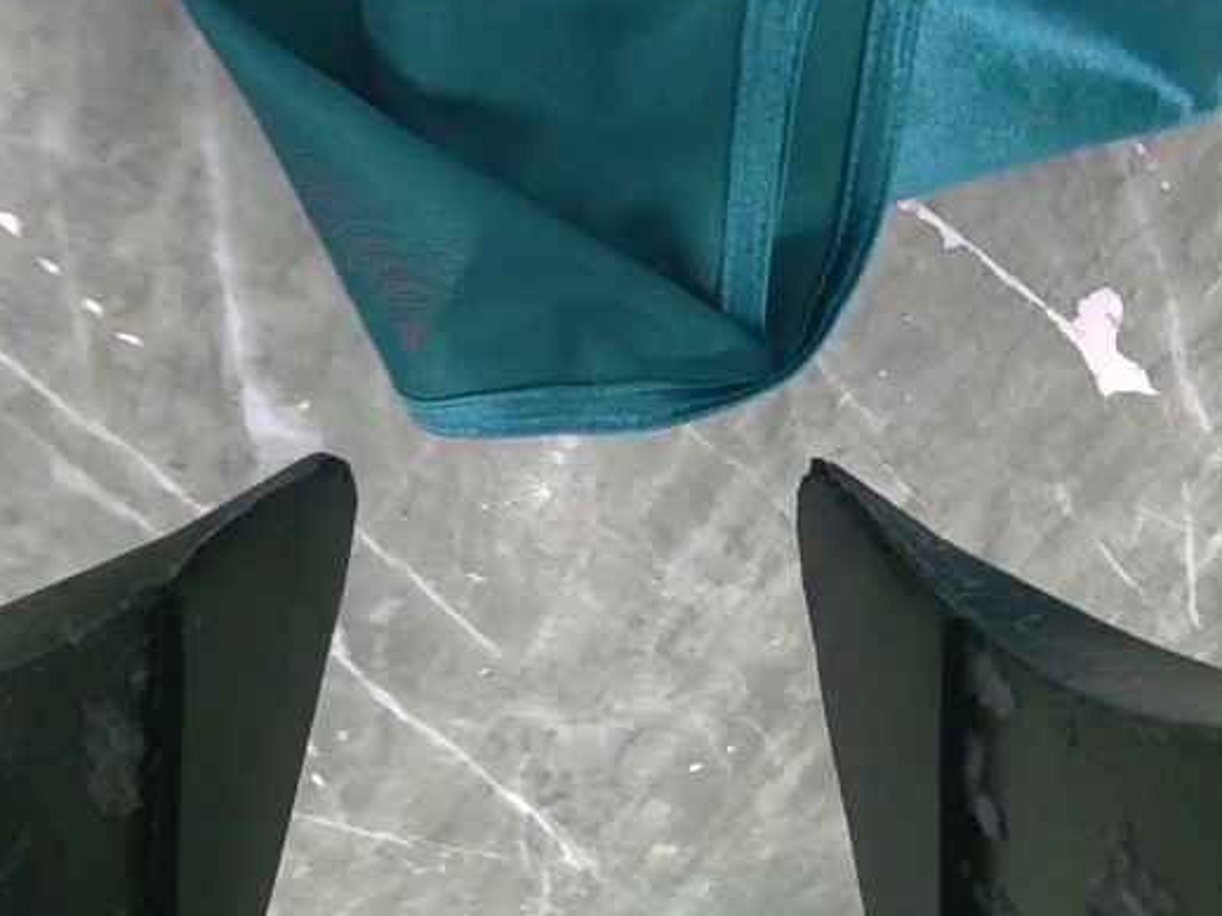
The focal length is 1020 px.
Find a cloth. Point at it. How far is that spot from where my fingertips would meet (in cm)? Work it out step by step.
Where the fingertips would meet: at (570, 476), depth ≈ 14.9 cm
Cloth: at (625, 27), depth ≈ 17.0 cm
Forward = object depth - fingertip depth = 17.0 - 14.9 = 2.1 cm
Right of the fingertips ≈ 0.8 cm
Down from the fingertips ≈ -7.3 cm
Total distance = sqrt(forward^2 + right^2 + down^2) = sqrt(2.1^2 + 0.8^2 + (-7.3)^2) = 7.6 cm
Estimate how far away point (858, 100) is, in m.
0.184
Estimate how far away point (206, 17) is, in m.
0.160
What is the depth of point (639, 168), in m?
0.177
